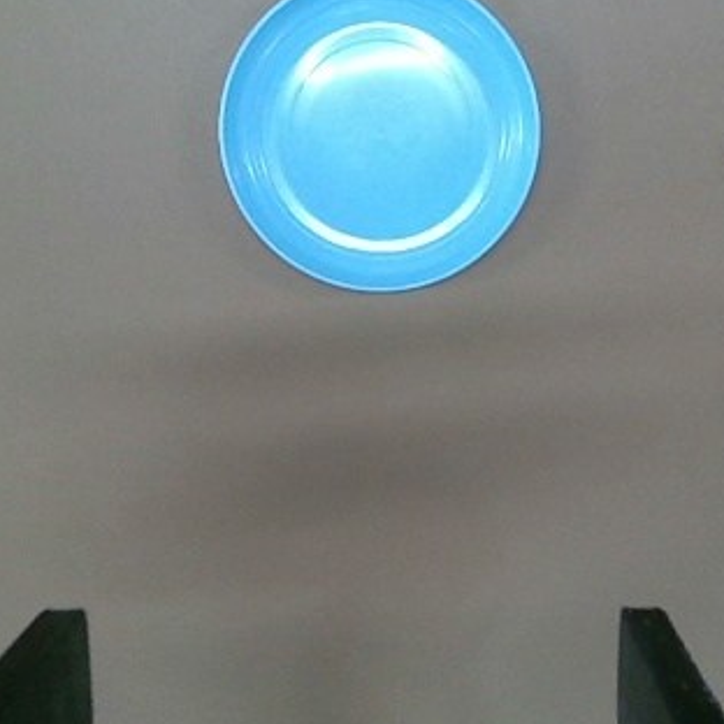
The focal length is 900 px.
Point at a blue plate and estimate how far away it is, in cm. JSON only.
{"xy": [377, 105], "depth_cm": 57.1}
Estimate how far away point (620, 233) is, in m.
0.597
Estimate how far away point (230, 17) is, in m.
0.564
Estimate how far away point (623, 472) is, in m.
0.628
